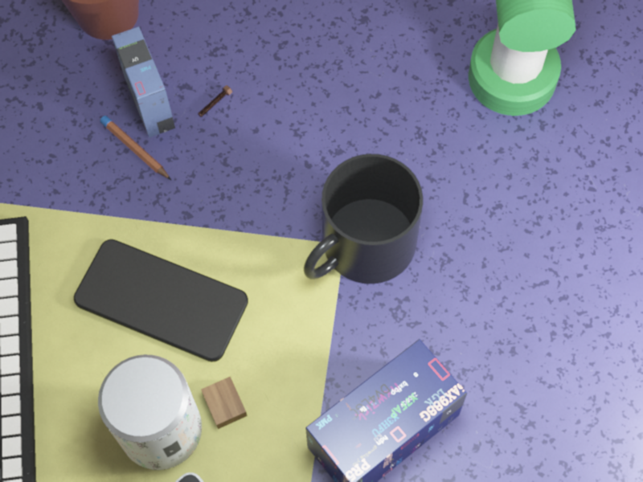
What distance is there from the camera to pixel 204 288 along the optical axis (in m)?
1.081

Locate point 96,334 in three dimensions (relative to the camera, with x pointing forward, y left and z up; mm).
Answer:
(1073, 211, -87)

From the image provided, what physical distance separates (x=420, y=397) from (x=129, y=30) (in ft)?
1.496

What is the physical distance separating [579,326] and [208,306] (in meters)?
0.346

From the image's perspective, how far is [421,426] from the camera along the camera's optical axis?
0.959 meters

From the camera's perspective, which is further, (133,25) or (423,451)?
(133,25)

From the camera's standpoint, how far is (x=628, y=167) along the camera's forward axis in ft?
3.729

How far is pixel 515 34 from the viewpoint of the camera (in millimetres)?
1037

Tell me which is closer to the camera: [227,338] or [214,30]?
[227,338]

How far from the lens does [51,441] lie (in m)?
1.032

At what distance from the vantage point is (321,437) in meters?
0.957

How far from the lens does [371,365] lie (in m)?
1.058

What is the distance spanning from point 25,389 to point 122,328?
103 mm

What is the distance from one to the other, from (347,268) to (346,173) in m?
0.088

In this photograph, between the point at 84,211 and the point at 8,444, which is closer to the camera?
the point at 8,444

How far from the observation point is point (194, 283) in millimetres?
1083

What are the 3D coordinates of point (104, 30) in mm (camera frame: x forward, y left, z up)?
(1184, 224, 217)
